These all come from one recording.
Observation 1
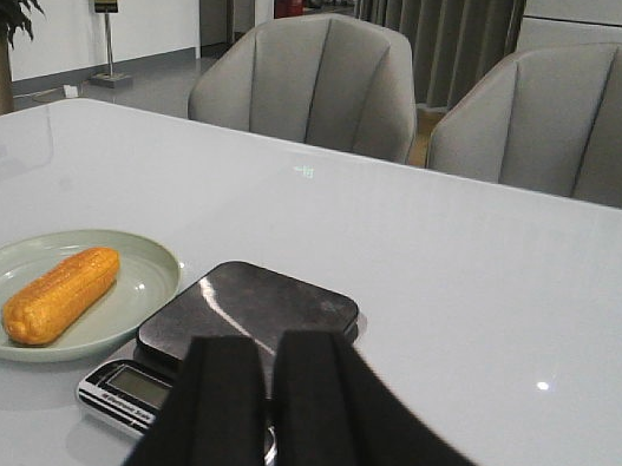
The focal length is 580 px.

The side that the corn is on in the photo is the left.
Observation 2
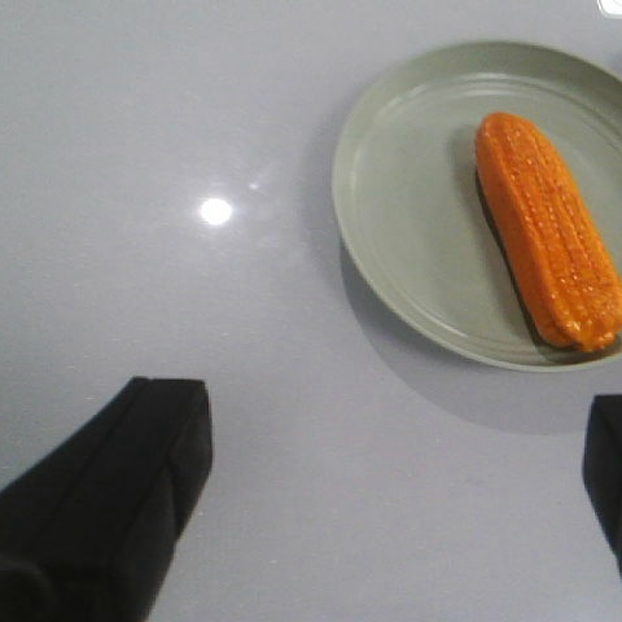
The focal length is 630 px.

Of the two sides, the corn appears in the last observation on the right.
